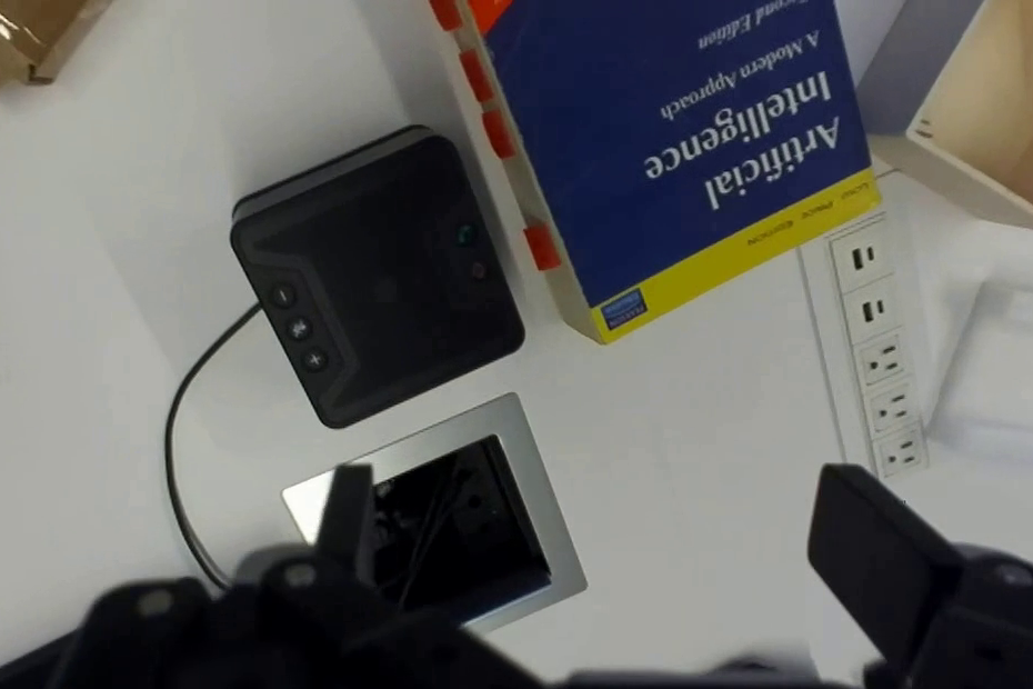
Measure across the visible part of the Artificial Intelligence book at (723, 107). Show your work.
True size ≈ 19.1 cm
Edges: (511, 179), (848, 65)
Size in the image = √((848 - 511)² + (179 - 65)²) = 356 px
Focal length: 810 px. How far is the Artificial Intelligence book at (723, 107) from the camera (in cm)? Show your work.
Distance = focal length × true size / size in the image = 810 × 19.1 / 356 = 43.5 cm
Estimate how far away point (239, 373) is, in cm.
48.5
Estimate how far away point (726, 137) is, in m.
0.44
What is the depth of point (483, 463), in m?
0.55
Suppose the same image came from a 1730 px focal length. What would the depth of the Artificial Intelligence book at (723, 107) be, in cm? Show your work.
Distance = focal length × true size / size in the image = 1730 × 19.1 / 356 = 92.8 cm
